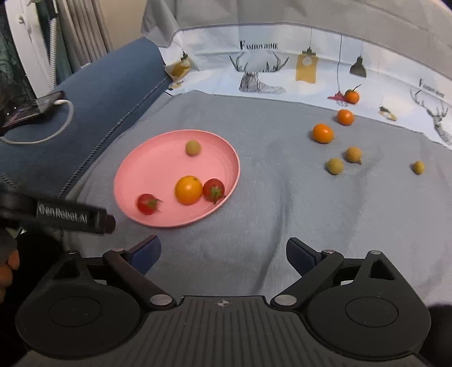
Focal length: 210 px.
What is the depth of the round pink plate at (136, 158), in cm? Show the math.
Physical size ≈ 19.6 cm
Edges: (114, 197), (239, 159)
Size in the image = √((239 − 114)² + (197 − 159)²) = 131 px
Distance from the camera = focal length × physical size / size in the image = 210 × 19.6 / 131 = 31.4 cm
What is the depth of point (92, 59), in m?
0.70
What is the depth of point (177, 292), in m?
0.22
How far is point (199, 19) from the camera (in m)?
0.48
